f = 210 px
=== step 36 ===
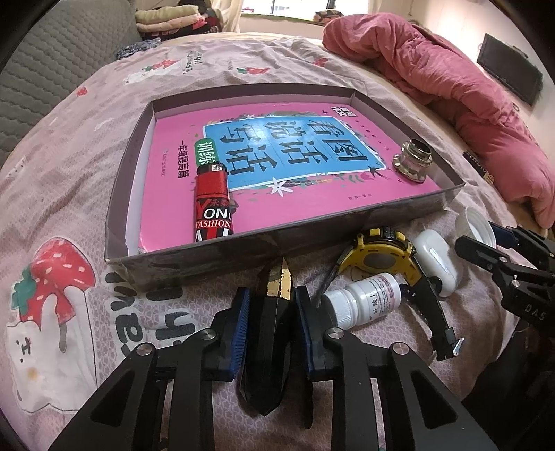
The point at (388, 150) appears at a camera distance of 214 millimeters.
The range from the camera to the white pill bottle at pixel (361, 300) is 108 millimeters.
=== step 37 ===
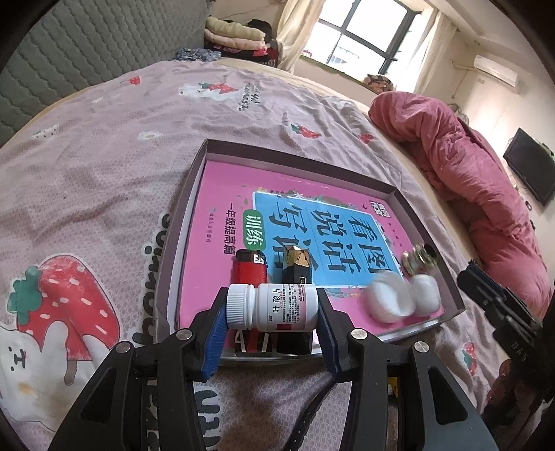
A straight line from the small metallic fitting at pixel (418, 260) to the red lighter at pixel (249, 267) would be 198 millimeters long.
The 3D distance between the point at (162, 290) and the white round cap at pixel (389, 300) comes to 178 millimeters.
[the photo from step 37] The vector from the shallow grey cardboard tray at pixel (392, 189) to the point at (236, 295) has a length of 320 millimeters.
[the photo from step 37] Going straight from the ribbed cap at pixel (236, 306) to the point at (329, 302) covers 46 millimeters.
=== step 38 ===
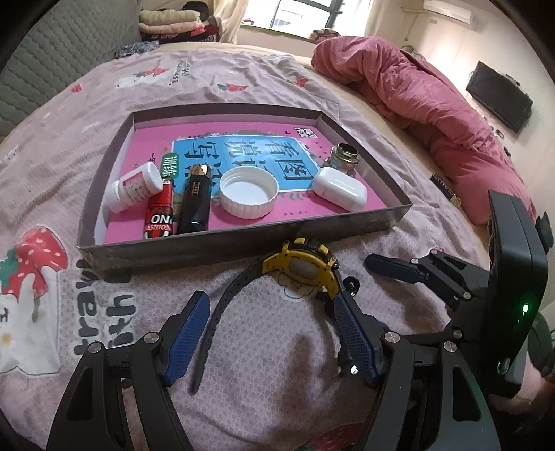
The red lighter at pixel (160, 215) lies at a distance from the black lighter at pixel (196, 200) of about 31 millimeters.
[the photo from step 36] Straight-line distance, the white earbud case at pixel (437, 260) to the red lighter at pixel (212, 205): 171 millimeters.
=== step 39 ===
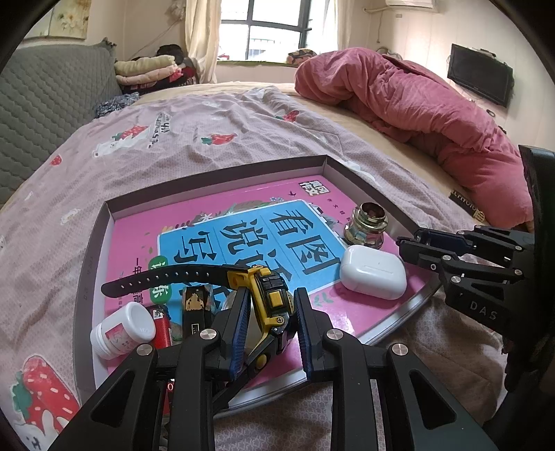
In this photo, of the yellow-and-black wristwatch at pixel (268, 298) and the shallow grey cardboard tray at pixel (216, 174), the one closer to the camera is the yellow-and-black wristwatch.
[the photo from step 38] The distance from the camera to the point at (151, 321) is 114 millimeters.
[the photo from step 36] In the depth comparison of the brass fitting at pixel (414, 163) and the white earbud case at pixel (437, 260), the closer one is the white earbud case.
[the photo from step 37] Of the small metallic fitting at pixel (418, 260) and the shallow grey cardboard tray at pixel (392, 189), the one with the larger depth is the shallow grey cardboard tray.
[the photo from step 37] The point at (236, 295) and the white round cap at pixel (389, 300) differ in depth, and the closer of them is the point at (236, 295).
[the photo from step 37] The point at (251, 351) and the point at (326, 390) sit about 65 millimeters from each other.
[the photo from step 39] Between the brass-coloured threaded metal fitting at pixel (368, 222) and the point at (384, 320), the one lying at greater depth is the brass-coloured threaded metal fitting at pixel (368, 222).
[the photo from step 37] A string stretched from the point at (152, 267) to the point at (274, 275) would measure 95 millimeters.
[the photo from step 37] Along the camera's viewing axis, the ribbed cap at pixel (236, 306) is 100 millimeters out.
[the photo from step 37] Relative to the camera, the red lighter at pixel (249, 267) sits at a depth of 152 millimeters.
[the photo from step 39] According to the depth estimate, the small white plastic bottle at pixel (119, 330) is 92 millimeters from the camera.
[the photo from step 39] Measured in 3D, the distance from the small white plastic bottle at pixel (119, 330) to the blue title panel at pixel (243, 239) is 131 millimeters.
